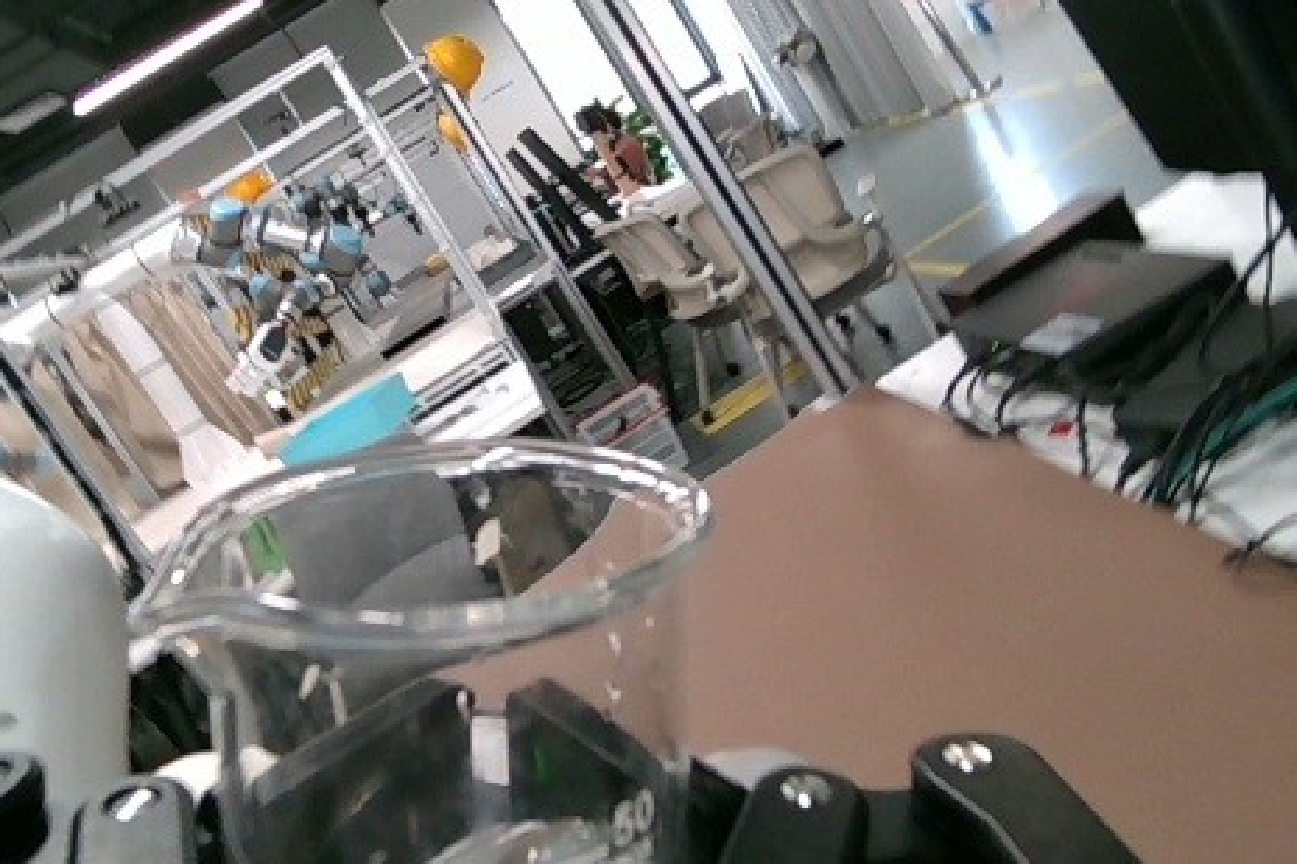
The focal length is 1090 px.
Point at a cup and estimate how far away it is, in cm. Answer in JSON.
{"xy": [431, 636], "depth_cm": 8.9}
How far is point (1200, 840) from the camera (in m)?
0.52
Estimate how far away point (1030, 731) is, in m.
0.65
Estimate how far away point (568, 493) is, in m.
0.13
